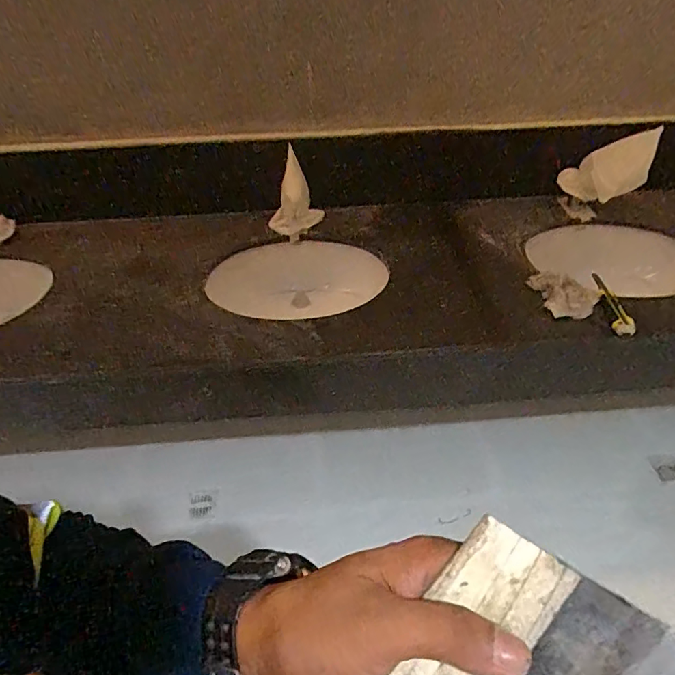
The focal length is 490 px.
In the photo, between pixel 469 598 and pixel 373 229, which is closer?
pixel 469 598

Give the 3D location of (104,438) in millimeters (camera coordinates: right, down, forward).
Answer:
(-545, 236, 1140)

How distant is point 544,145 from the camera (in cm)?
127.6

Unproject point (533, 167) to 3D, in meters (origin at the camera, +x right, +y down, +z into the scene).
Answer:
(0.530, -0.462, 1.318)

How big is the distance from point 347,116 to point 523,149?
0.513m

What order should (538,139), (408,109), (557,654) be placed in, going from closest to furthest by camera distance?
(557,654) → (408,109) → (538,139)

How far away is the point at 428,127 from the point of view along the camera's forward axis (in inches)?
45.86

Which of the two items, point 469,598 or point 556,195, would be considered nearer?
point 469,598

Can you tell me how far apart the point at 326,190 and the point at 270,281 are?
0.293 m

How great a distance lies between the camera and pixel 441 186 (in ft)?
4.409

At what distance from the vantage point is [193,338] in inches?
40.43

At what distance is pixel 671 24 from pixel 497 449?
1.437m

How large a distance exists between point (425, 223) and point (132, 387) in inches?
34.89

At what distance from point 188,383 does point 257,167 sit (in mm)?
535

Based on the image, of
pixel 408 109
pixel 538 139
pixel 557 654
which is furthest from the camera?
pixel 538 139

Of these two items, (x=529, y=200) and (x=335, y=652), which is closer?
(x=335, y=652)

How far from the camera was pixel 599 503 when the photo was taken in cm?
176.1

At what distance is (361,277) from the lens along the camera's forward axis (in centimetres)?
135.5

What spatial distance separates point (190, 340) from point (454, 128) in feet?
2.669

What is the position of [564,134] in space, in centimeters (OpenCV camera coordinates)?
(59.1, -52.8, 126.5)

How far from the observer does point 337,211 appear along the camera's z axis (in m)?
1.310

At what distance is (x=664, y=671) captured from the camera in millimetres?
183

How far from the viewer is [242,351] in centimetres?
106.0
